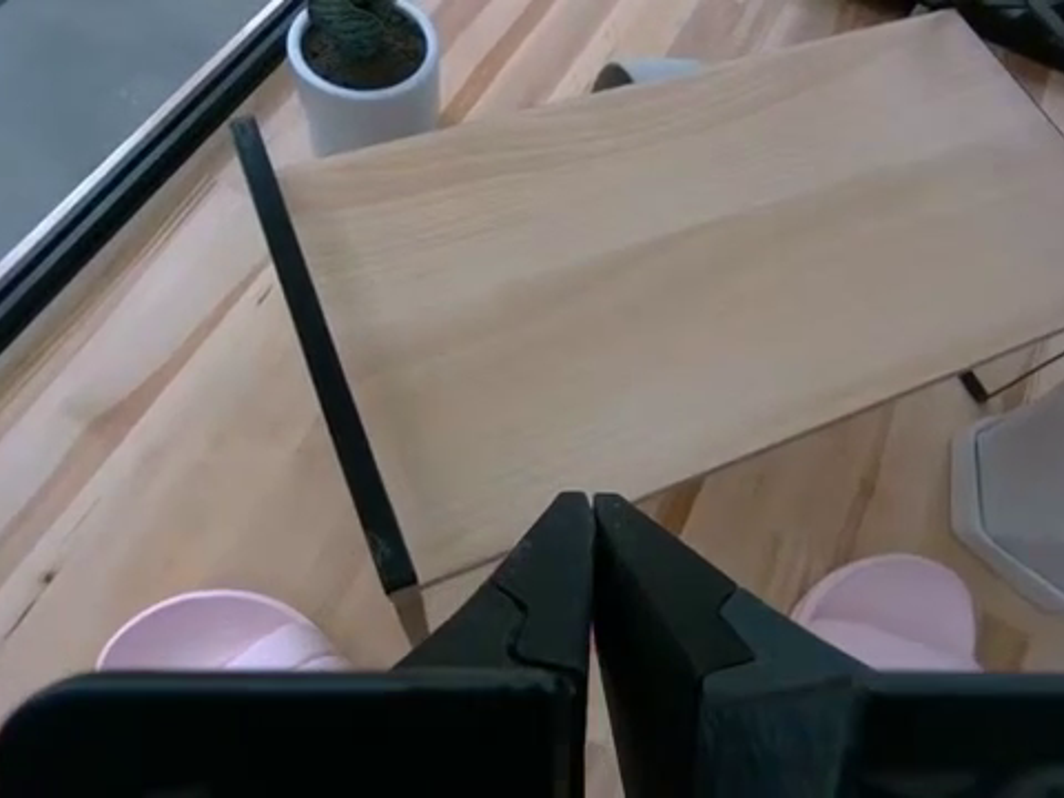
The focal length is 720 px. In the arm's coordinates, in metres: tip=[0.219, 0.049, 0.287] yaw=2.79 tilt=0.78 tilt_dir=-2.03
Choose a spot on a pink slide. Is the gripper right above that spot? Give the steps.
Pink slide: pixel (889, 608)
Where the gripper would land: (500, 673)
Error right in the picture ≈ 0.217 m
Error up in the picture ≈ 0.033 m
Picture right, in the arm's axes = (cos(yaw), sin(yaw)) = (cos(2.79), sin(2.79)) = (-0.939, 0.344)
Picture up, in the arm's axes = (-sin(yaw), cos(yaw)) = (-0.344, -0.939)
Move = error right · picture right + error up · picture up = 0.217 · (-0.939, 0.344) + 0.033 · (-0.344, -0.939) = (-0.215, 0.044) m
New position = tip + move = (0.219, 0.049) + (-0.215, 0.044) = (0.004, 0.093) m
Distance to move = √((-0.215)² + 0.044²) = 0.219 m
Lined up (within 0.02 m)? 0.219 ≥ 0.02, so no
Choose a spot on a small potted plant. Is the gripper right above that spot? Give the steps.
Small potted plant: pixel (362, 43)
Where the gripper would land: (500, 673)
Error right in the picture ≈ -0.094 m
Error up in the picture ≈ 0.348 m
Picture right, in the arm's axes = (cos(yaw), sin(yaw)) = (cos(2.79), sin(2.79)) = (-0.939, 0.344)
Picture up, in the arm's axes = (-sin(yaw), cos(yaw)) = (-0.344, -0.939)
Move = error right · picture right + error up · picture up = -0.094 · (-0.939, 0.344) + 0.348 · (-0.344, -0.939) = (-0.031, -0.359) m
New position = tip + move = (0.219, 0.049) + (-0.031, -0.359) = (0.188, -0.310) m
Distance to move = √((-0.031)² + (-0.359)²) = 0.360 m
Lined up (within 0.02 m)? 0.360 ≥ 0.02, so no
